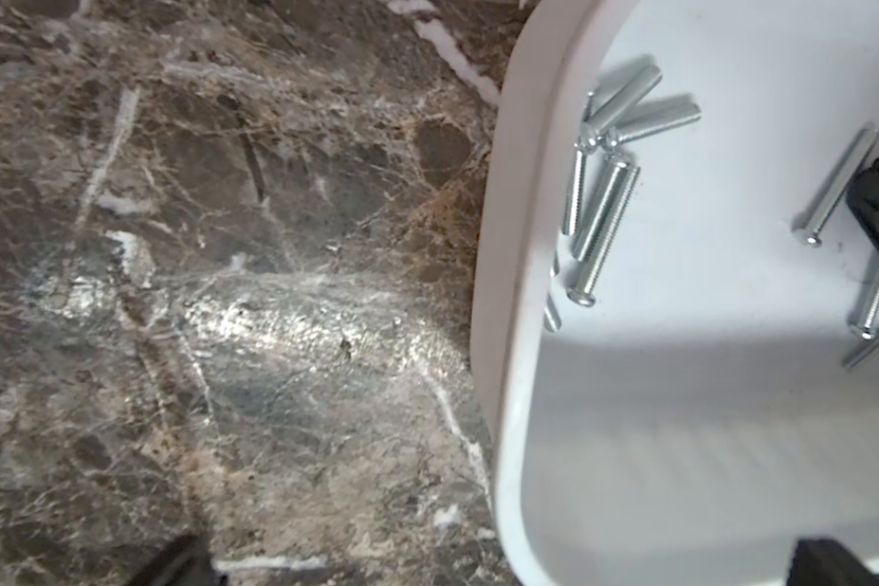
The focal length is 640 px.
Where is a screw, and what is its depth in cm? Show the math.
Pixel: (611, 213)
Edges: (578, 305), (628, 160)
Span in the image = √((628 − 578)² + (305 − 160)²) = 153 px
True span ≈ 4.5 cm
Distance from the camera = focal length × true span / span in the image = 640 × 4.5 / 153 = 18.8 cm
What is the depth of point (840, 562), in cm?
8.8
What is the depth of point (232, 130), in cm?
15.7
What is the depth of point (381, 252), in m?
0.18
